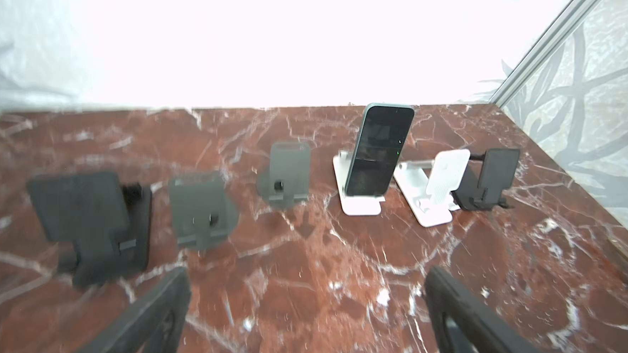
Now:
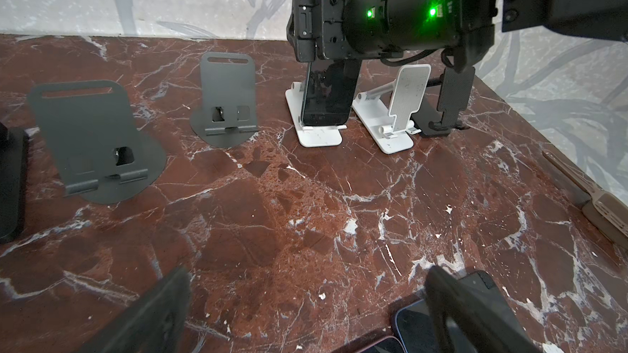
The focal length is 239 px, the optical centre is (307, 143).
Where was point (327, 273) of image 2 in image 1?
[359, 340]
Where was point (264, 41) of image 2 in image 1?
[318, 108]
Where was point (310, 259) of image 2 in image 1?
[344, 323]
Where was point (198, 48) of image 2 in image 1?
[265, 117]
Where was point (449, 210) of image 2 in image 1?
[484, 293]
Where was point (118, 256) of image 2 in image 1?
[203, 296]
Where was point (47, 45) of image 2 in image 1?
[164, 118]
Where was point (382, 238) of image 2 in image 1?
[412, 313]
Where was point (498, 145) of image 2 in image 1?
[551, 224]
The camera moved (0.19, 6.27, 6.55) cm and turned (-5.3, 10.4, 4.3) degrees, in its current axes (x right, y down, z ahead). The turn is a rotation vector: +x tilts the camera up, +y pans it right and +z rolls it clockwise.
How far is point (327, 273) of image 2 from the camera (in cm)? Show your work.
Match in image 1: (359, 340)
Lens distortion: small, but non-square pixels can throw off triangulation
Depth by eye ≈ 24.2 cm
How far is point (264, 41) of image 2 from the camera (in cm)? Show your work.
Match in image 1: (318, 108)
Lens distortion: small, but non-square pixels can throw off triangulation
Depth by eye ≈ 46.7 cm
